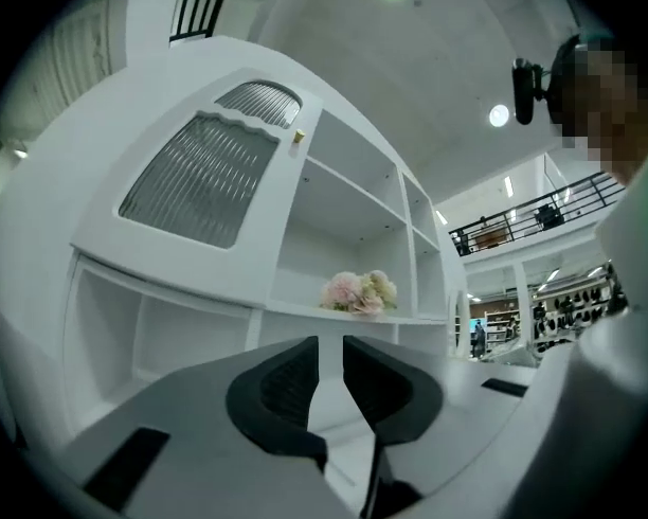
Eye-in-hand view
Query: How far is point 406,141 from me, looking through this camera (millimeters)? Answer in JSON.
Result: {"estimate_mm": 3554}
Query: How far is point 284,204 from me, looking through this camera (millimeters)? Answer in JSON.
Result: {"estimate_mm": 253}
Query: How far is point 348,280 from me, looking through this camera (millimeters)? Answer in JSON.
Result: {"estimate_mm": 305}
Query: How far is point 298,217 from me, looking through this camera (millimeters)? Answer in JSON.
Result: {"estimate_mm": 545}
Query: How far is point 351,236 from me, looking through this camera (millimeters)? Answer in JSON.
Result: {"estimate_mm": 635}
